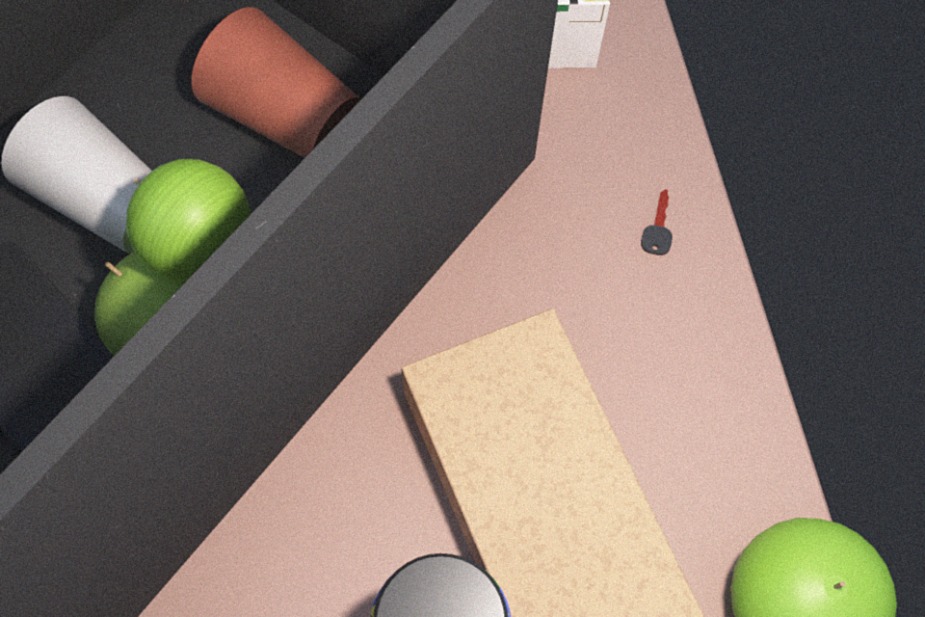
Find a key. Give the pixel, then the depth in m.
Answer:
(658, 230), 0.688 m

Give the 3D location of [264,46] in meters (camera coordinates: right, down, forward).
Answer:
(-0.121, -0.159, 0.659)

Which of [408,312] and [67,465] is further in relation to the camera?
[408,312]

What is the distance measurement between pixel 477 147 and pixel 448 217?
2.04 inches

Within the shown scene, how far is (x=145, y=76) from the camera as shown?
2.386 feet

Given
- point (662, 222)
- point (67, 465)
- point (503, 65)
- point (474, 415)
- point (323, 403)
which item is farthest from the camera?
point (662, 222)

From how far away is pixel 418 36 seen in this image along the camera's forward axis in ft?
2.16

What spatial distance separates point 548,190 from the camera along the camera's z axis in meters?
0.70

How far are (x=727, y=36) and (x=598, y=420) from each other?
46.98 inches

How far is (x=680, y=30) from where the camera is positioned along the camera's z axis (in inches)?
64.62

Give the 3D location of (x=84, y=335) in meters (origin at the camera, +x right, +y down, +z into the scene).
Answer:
(-0.226, 0.016, 0.647)

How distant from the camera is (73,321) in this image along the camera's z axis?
65.0 cm

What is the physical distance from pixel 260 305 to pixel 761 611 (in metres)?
0.29

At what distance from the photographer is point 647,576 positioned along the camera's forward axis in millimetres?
562

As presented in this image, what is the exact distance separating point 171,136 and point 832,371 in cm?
101.3

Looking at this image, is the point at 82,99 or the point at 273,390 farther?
the point at 82,99

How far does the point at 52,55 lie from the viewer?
0.71 m

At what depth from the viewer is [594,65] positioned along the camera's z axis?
73.5 cm
